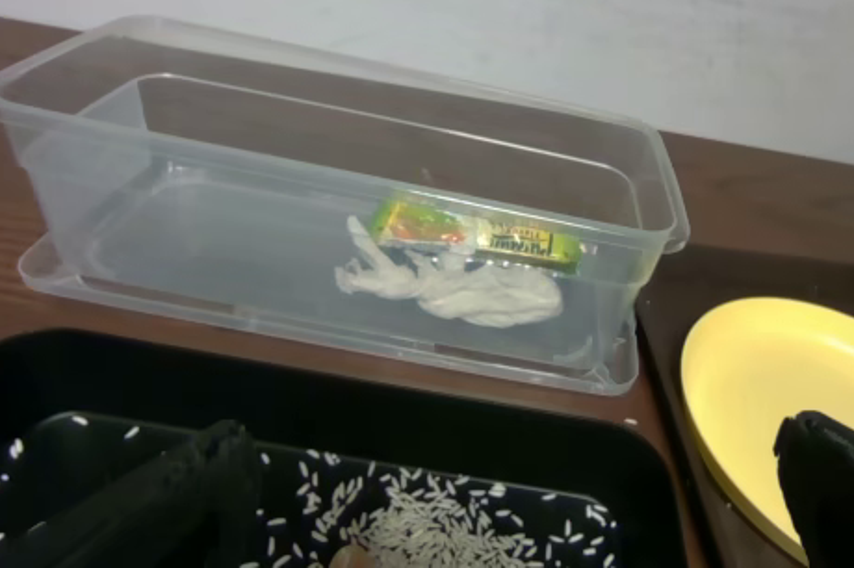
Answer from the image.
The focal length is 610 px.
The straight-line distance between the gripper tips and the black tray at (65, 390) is 23 centimetres.
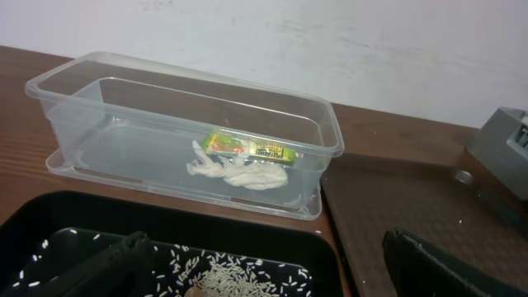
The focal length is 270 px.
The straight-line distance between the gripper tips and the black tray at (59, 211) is 23 centimetres.
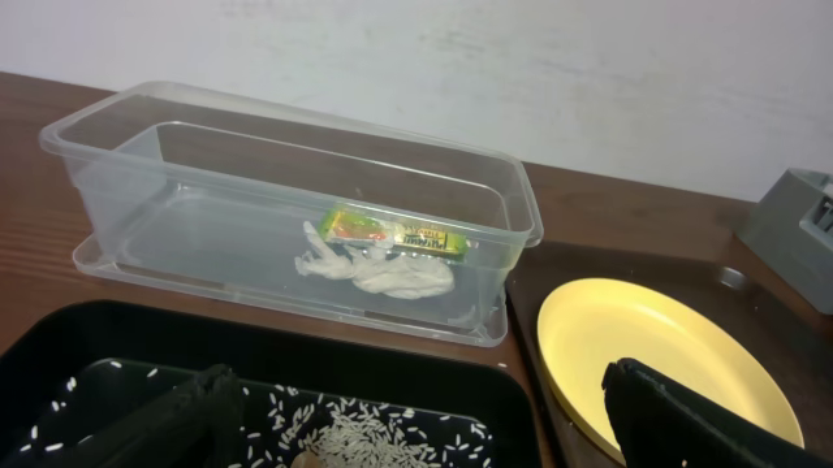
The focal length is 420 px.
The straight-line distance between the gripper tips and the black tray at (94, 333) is 23 centimetres.
